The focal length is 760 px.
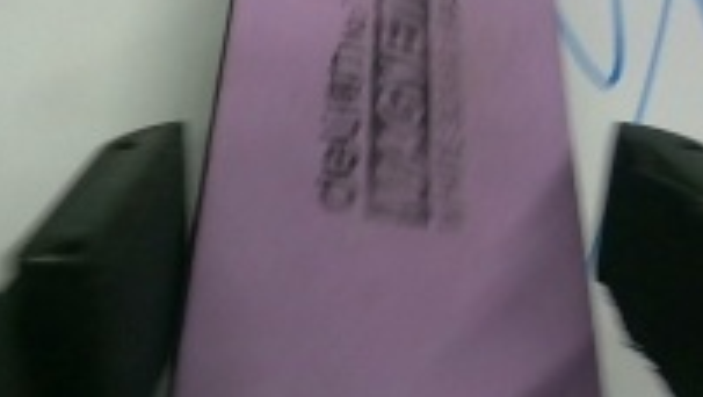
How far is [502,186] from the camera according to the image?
92mm

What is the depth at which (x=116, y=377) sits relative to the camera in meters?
0.072

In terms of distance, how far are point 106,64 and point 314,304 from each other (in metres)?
0.076

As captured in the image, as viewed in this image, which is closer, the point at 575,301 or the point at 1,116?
the point at 575,301

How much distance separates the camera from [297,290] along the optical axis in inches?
3.32

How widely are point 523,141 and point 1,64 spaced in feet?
0.313

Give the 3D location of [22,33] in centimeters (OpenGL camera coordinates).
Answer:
(-6.2, 3.1, -13.8)

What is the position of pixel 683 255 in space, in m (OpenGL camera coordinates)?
(0.034, -0.006, -0.079)

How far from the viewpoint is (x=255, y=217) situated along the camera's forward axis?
3.42 inches

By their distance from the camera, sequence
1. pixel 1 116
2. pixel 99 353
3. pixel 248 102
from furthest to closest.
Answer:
pixel 1 116 → pixel 248 102 → pixel 99 353

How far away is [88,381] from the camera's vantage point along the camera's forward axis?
0.071 metres

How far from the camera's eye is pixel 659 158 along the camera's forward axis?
87 mm

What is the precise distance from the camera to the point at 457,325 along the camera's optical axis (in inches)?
3.35

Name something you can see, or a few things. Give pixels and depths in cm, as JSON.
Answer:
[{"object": "purple eraser", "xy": [391, 168], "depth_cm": 9.1}]

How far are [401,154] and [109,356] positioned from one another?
41 millimetres

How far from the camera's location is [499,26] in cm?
10.2

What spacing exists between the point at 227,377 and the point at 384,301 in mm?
19

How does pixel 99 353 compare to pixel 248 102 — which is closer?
pixel 99 353
